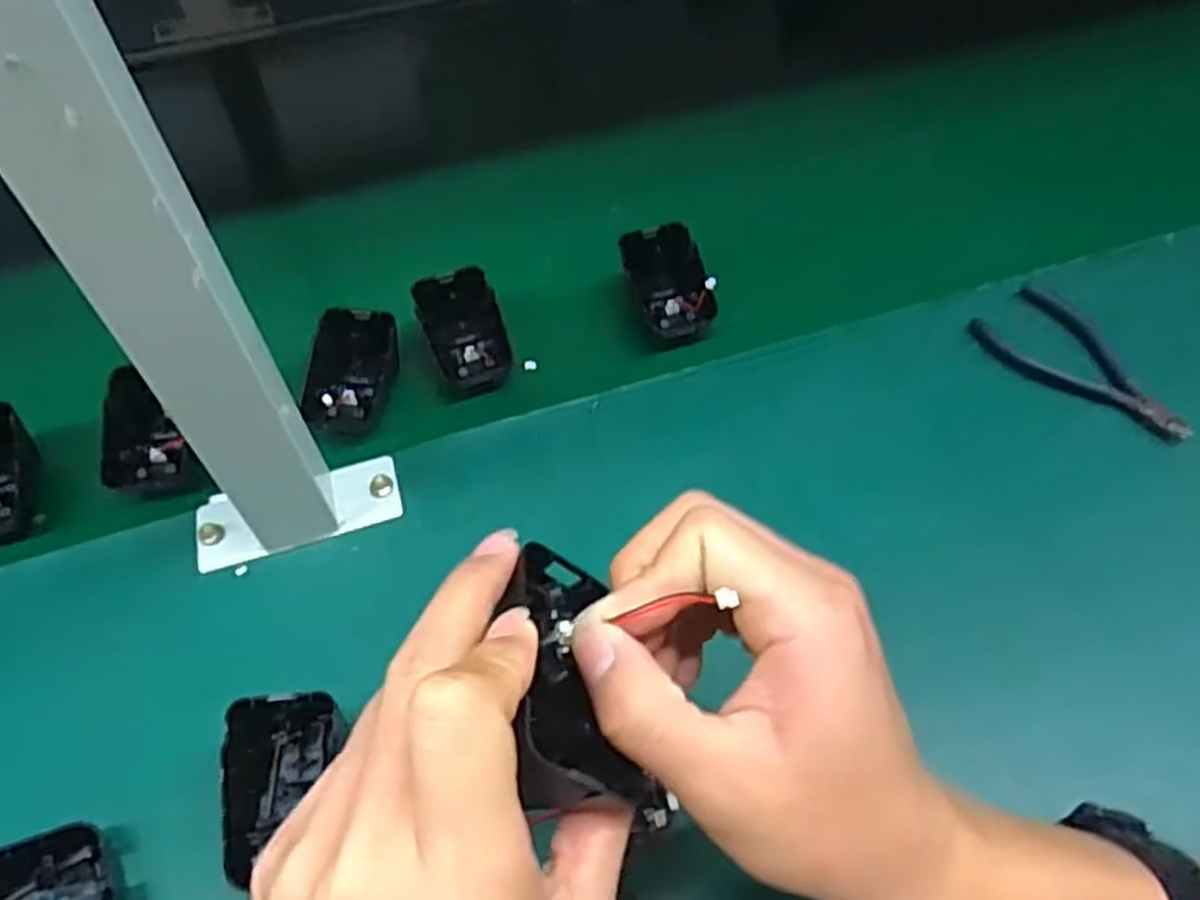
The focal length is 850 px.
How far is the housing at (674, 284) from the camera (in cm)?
52.1
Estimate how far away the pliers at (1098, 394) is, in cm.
49.0
